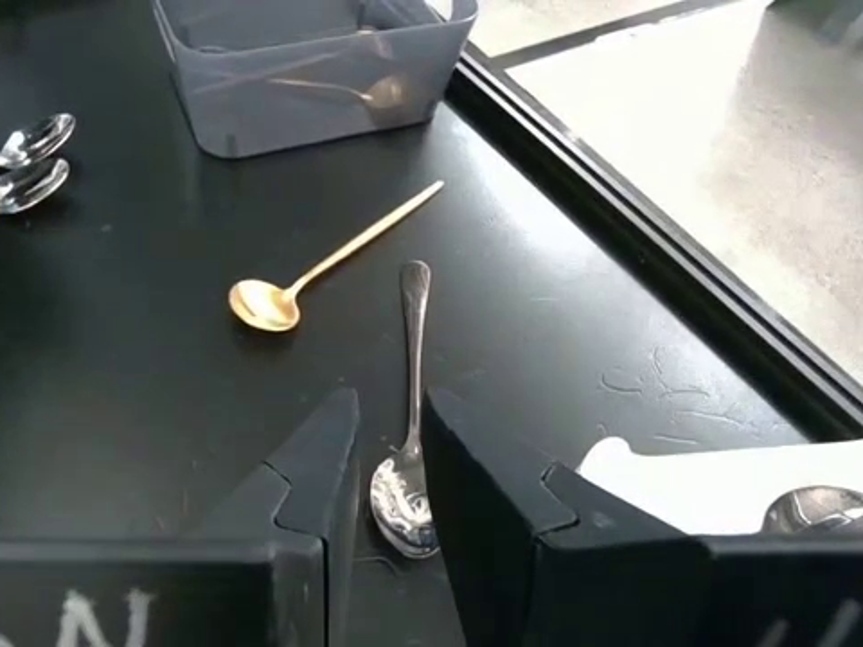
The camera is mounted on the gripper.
How far left/right must the TCP travel to sit in line with the handle seen at column 425, row 196? Roughly is fine.
4 cm to the right
Determine the axial distance between the fingertips and the handle seen at column 425, row 196. Roughly is fine.
roughly 29 cm
